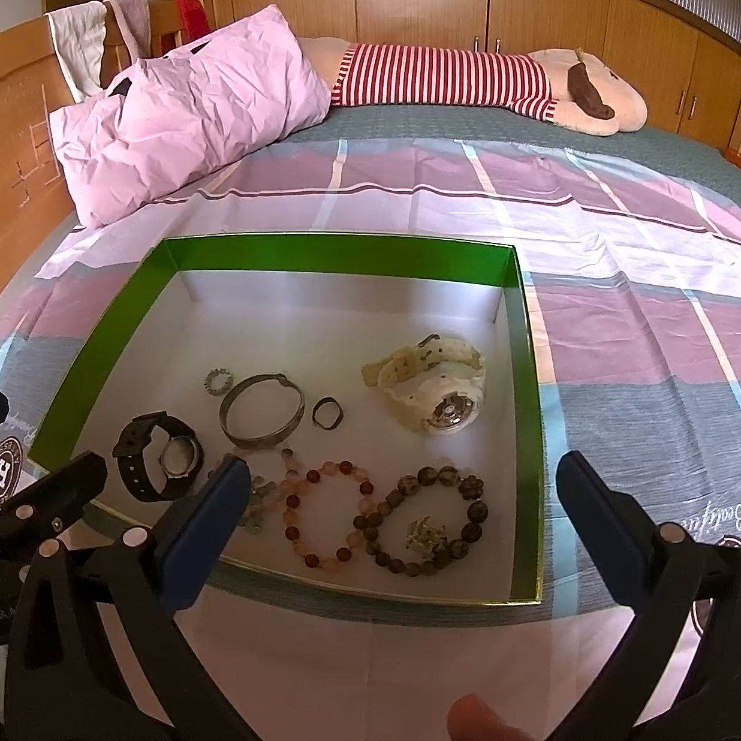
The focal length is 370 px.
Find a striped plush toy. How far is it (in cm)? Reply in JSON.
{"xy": [471, 82], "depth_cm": 69.4}
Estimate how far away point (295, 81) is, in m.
0.530
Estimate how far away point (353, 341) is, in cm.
26.5
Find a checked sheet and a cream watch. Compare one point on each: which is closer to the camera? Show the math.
Checked sheet: at (680, 321), depth ≈ 27.8 cm
Cream watch: at (432, 391), depth ≈ 19.4 cm
Comparison: 19.4 < 27.8
Answer: cream watch
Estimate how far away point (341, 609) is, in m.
0.154
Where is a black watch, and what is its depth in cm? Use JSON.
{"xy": [156, 455], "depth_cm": 20.3}
